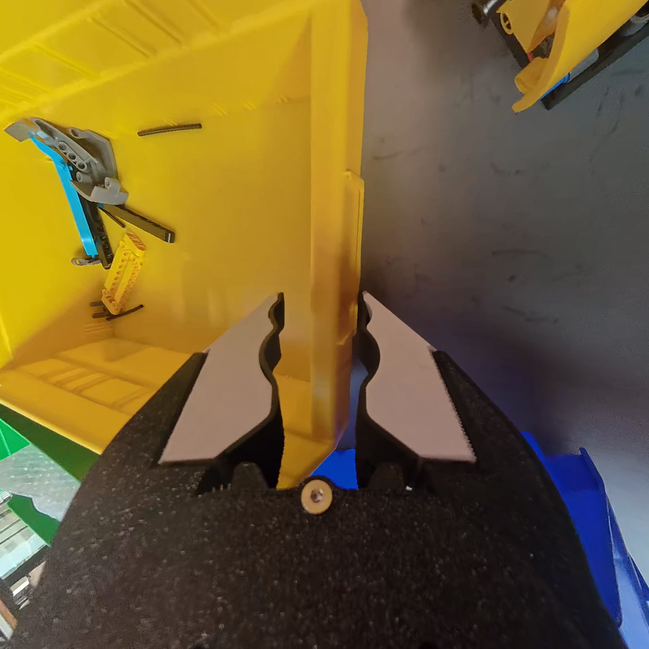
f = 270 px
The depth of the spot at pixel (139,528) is 2.0 inches.
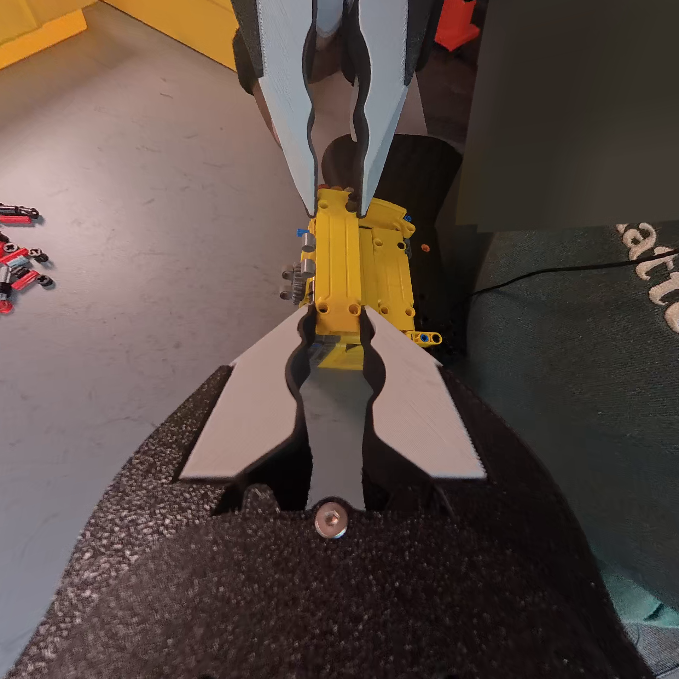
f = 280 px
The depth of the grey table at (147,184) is 9.5 inches.
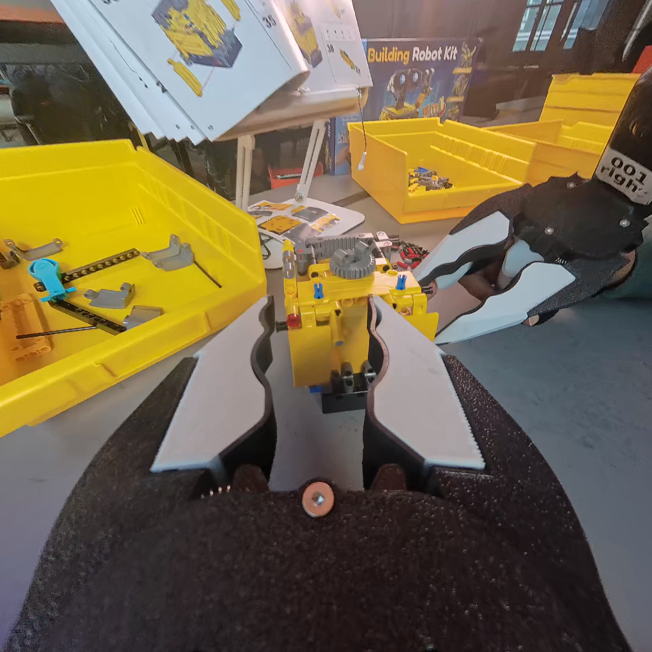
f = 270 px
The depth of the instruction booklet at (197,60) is 8.0 inches.
